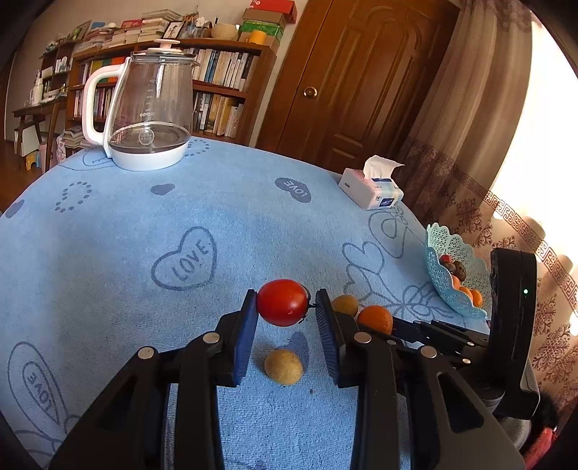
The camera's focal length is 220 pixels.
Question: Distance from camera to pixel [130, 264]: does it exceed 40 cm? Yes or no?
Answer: No.

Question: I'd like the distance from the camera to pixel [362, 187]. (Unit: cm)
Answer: Pixel [362, 187] sits about 40.7 cm away.

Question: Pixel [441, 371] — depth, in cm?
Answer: 4.8 cm.

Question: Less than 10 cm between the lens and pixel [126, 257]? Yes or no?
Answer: No.

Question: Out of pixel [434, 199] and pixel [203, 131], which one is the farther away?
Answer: Pixel [203, 131] is more distant.

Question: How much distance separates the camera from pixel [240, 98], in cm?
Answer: It's roughly 92.5 cm from the lens.

